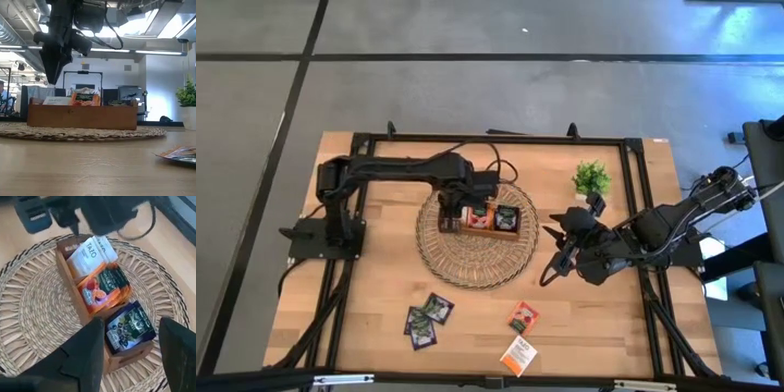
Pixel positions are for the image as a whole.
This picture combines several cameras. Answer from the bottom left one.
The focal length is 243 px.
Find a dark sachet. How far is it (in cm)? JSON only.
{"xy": [129, 325], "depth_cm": 38.4}
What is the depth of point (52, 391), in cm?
3.9
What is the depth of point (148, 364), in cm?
41.3
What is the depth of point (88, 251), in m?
0.45
